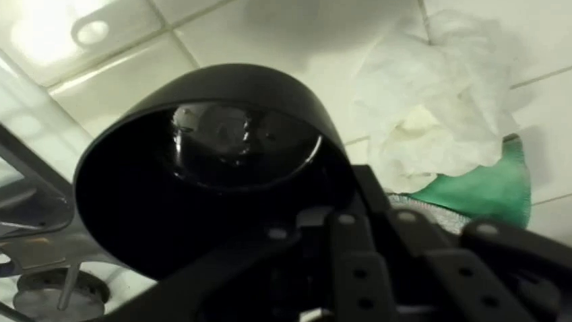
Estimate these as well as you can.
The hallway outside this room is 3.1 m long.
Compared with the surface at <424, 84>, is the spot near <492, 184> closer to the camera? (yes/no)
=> No.
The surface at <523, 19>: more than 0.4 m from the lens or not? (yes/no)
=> No.
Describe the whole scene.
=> A shiny black container sits open in front of a dark gripper, over a surface of pale tiles. To the right are a crumpled whitish, see-through item and something green. Part of a metallic grey fixture shows along the left side.
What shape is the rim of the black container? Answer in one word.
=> Round
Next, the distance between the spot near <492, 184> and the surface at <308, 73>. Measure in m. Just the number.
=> 0.136
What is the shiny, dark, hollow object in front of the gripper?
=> A black cup or bowl
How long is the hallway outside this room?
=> 3.1 m
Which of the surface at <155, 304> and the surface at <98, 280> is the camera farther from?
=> surface at <98, 280>
